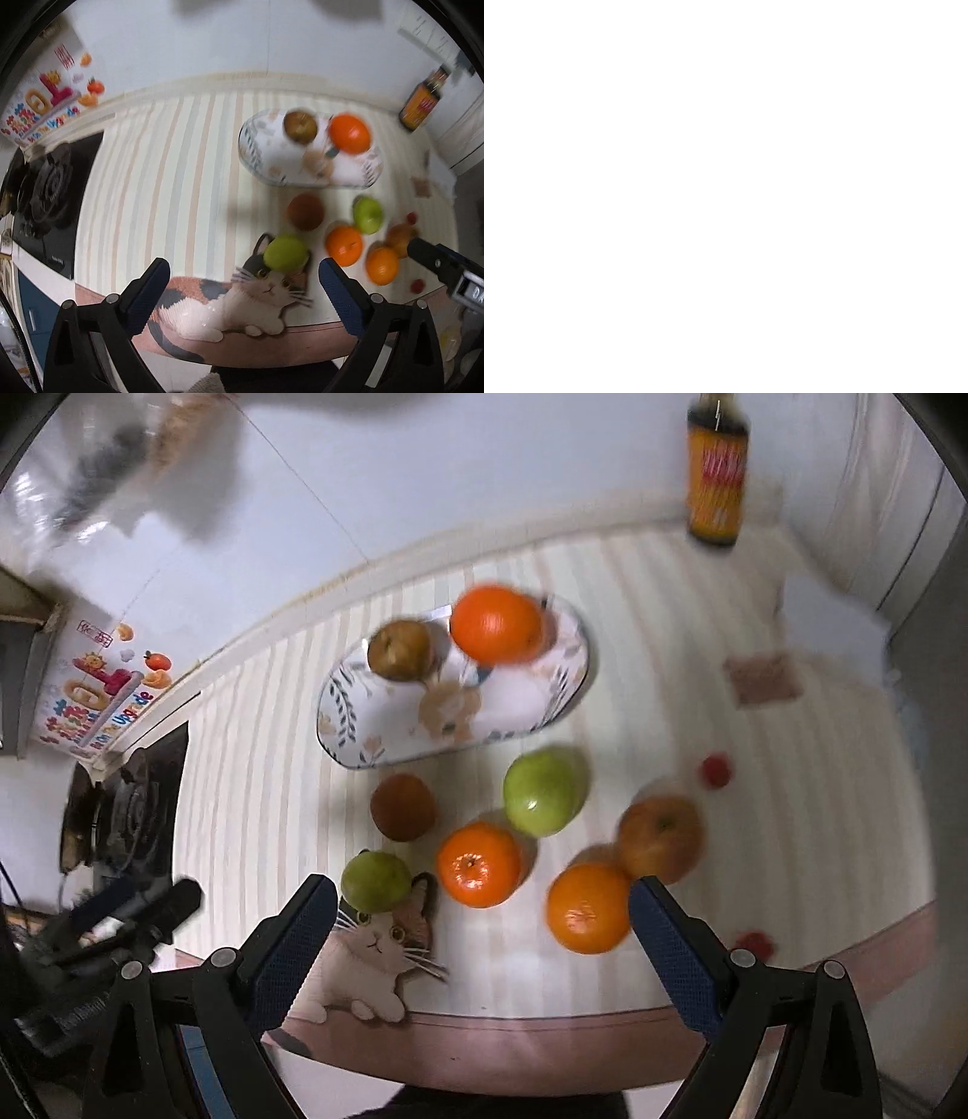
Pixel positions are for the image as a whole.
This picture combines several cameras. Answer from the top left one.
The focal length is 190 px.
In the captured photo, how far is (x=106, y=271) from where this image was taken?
0.268m

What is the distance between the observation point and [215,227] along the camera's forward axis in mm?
286

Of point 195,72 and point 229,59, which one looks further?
point 195,72

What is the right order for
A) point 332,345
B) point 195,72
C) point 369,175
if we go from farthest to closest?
point 195,72 → point 369,175 → point 332,345

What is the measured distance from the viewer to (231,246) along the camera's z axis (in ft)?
0.906

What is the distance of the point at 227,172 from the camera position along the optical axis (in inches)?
12.31

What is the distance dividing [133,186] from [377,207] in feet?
1.417

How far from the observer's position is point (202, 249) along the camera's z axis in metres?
0.277

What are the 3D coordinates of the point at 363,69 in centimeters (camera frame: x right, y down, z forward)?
(26.9, -30.5, 26.5)

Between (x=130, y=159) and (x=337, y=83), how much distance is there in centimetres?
49.9

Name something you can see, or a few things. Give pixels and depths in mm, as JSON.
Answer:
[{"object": "small green round fruit", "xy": [285, 253], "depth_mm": 229}]

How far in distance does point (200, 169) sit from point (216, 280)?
0.621 ft

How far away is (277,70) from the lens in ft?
1.058

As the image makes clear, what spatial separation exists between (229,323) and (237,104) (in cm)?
41.6

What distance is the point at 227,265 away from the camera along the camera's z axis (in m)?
0.268

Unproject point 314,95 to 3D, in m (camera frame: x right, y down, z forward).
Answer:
(0.169, -0.262, 0.363)

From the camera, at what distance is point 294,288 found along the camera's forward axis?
0.826ft

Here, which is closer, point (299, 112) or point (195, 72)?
point (299, 112)
